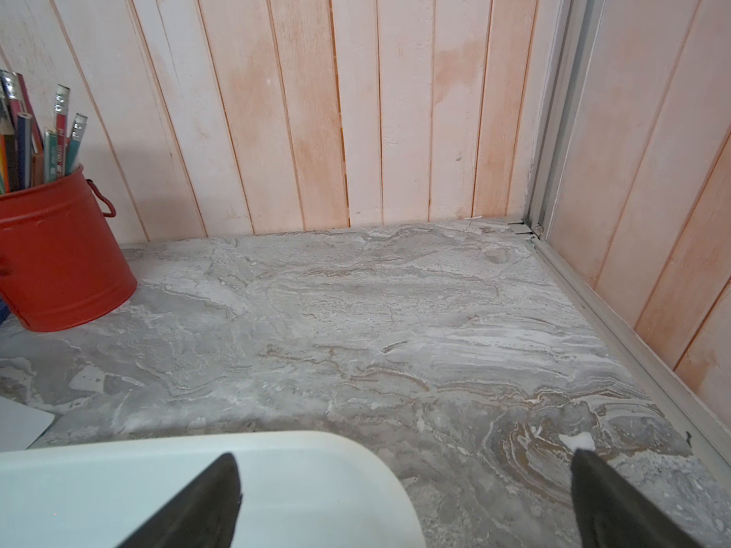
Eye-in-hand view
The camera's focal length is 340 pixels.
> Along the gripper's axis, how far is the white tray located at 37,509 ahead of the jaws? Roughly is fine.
0.02 m.
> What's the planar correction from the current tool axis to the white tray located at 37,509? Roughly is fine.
Left: 0.16 m / down: 0.06 m.
